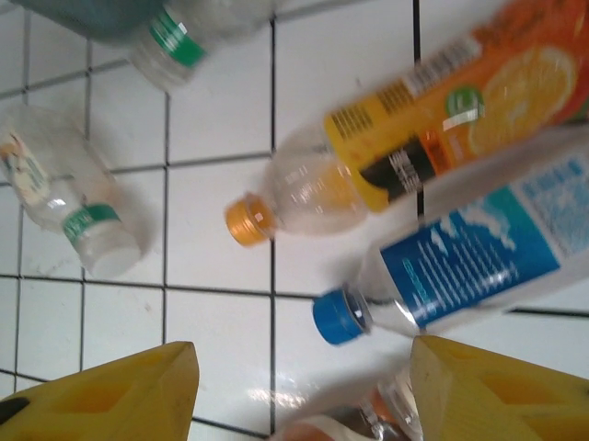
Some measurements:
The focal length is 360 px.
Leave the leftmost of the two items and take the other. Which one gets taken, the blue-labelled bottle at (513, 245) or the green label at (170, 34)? the blue-labelled bottle
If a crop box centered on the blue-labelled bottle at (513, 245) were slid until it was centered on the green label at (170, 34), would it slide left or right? left
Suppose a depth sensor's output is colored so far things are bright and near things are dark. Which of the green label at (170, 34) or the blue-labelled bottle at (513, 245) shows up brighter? the green label
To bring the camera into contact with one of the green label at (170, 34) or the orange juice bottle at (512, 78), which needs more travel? the green label
